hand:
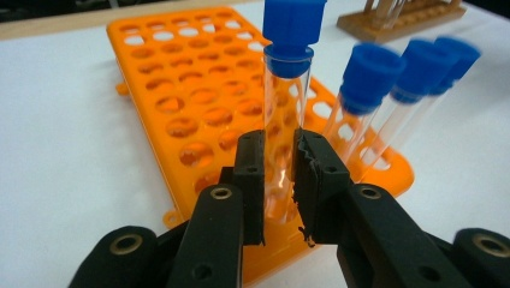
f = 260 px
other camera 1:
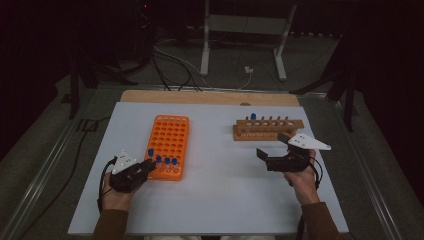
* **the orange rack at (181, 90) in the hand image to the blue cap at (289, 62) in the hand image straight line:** 125 mm
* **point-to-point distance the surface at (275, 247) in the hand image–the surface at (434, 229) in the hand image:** 131 mm
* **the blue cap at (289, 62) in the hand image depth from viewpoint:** 65 mm
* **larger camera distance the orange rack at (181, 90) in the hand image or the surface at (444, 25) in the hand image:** the surface at (444, 25) in the hand image
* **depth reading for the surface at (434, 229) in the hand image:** 175 mm
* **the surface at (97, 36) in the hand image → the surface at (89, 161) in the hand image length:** 194 mm
